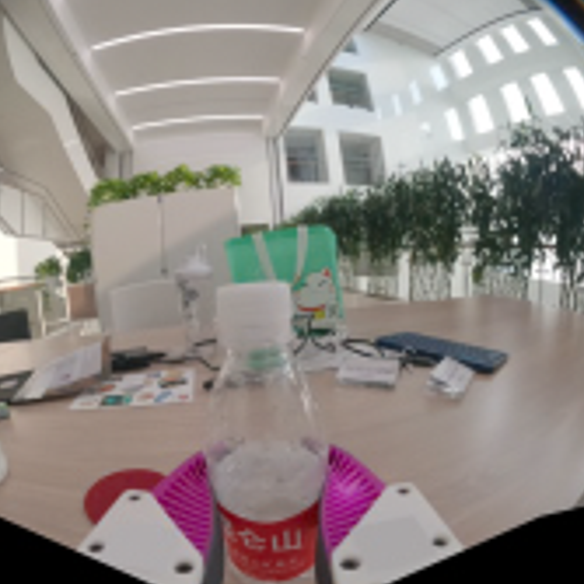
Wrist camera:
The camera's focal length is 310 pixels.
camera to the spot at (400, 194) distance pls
328.5 centimeters

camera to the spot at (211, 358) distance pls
59.7 centimeters

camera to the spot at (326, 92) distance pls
534.1 centimeters

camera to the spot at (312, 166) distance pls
605.5 centimeters

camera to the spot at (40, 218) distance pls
395.5 centimeters

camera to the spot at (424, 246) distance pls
306.1 centimeters

